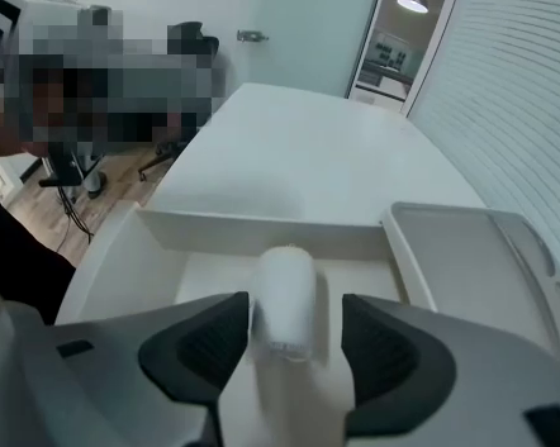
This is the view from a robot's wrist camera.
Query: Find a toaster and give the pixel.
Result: I don't see a toaster.
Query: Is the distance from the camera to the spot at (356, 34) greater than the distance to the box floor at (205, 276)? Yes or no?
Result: Yes.
